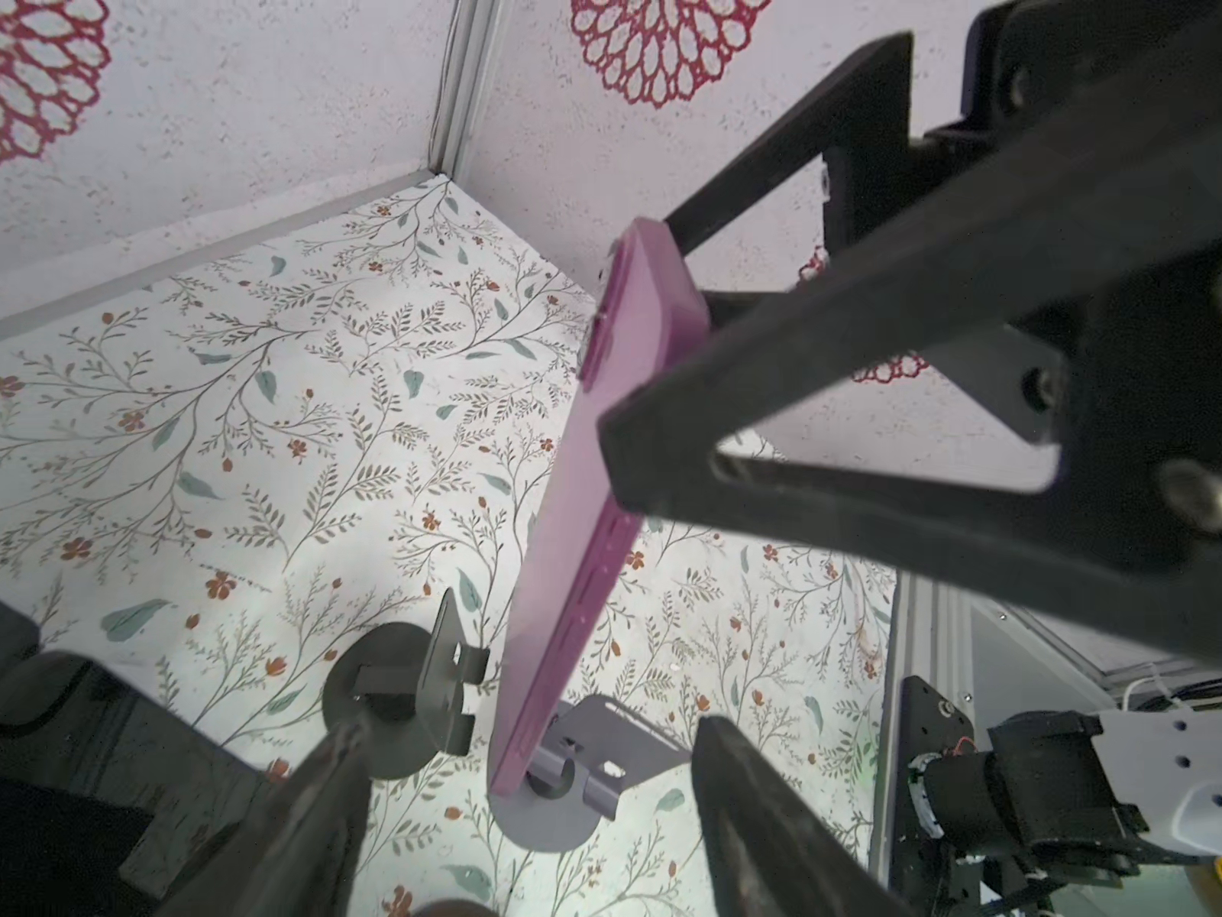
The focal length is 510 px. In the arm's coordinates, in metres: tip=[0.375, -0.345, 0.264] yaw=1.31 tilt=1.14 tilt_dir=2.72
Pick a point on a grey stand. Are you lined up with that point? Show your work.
Grey stand: pixel (401, 676)
Going straight down, the gripper lands at: (380, 830)
Error right in the picture ≈ -0.003 m
Error up in the picture ≈ 0.067 m
Picture right, in the arm's axes = (cos(yaw), sin(yaw)) = (cos(1.31), sin(1.31)) = (0.258, 0.966)
Picture up, in the arm's axes = (-sin(yaw), cos(yaw)) = (-0.966, 0.258)
Move = error right * picture right + error up * picture up = -0.003 * (0.258, 0.966) + 0.067 * (-0.966, 0.258) = (-0.065, 0.014) m
New position = tip + move = (0.375, -0.345) + (-0.065, 0.014) = (0.310, -0.331) m
Distance to move = sqrt((-0.065)^2 + 0.014^2) = 0.066 m
Lined up (within 0.02 m)? 0.066 >= 0.02, so no
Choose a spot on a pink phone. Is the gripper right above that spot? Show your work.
Pink phone: pixel (651, 326)
Going straight down, the gripper lands at: (380, 830)
Error right in the picture ≈ 0.001 m
Error up in the picture ≈ 0.048 m
Picture right, in the arm's axes = (cos(yaw), sin(yaw)) = (cos(1.31), sin(1.31)) = (0.258, 0.966)
Picture up, in the arm's axes = (-sin(yaw), cos(yaw)) = (-0.966, 0.258)
Move = error right * picture right + error up * picture up = 0.001 * (0.258, 0.966) + 0.048 * (-0.966, 0.258) = (-0.046, 0.013) m
New position = tip + move = (0.375, -0.345) + (-0.046, 0.013) = (0.329, -0.332) m
Distance to move = sqrt((-0.046)^2 + 0.013^2) = 0.048 m
Lined up (within 0.02 m)? 0.048 >= 0.02, so no
